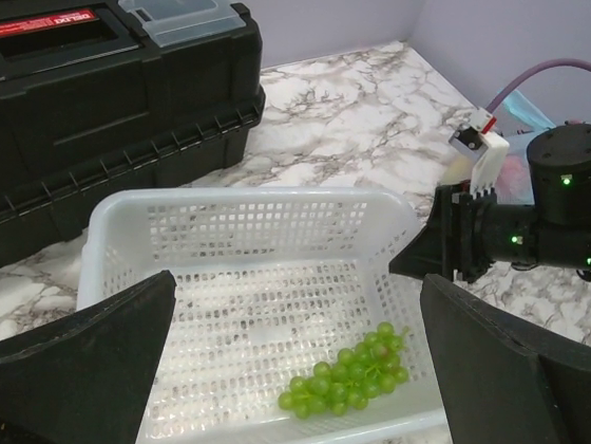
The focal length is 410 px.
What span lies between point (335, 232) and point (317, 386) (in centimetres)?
18.8

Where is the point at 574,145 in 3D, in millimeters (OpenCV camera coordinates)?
(210, -58, 301)

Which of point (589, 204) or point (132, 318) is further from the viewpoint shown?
point (589, 204)

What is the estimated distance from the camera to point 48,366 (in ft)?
0.27

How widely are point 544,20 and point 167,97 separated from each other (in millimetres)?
668

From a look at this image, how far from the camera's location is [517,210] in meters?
0.37

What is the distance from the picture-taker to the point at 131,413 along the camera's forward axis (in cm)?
11.7

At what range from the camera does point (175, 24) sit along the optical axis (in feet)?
1.40

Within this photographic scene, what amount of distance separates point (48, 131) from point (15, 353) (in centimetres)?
34.6

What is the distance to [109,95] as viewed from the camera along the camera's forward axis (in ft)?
1.27

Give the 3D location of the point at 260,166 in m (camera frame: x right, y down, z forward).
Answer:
(-0.052, -0.082, 0.619)

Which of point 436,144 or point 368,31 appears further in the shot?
point 368,31

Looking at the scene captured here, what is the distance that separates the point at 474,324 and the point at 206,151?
1.539 feet

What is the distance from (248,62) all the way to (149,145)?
0.469 feet

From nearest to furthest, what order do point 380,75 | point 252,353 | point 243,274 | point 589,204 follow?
1. point 589,204
2. point 252,353
3. point 243,274
4. point 380,75

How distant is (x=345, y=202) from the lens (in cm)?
48.4

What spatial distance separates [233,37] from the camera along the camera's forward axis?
439 mm

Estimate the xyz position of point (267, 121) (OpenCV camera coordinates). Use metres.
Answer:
(-0.045, -0.164, 0.679)

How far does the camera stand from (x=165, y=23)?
423mm

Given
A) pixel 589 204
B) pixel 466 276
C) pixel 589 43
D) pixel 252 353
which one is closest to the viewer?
pixel 589 204

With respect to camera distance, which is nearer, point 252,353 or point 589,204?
point 589,204

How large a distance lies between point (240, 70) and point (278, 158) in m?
0.19

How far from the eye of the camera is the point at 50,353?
8.3 cm
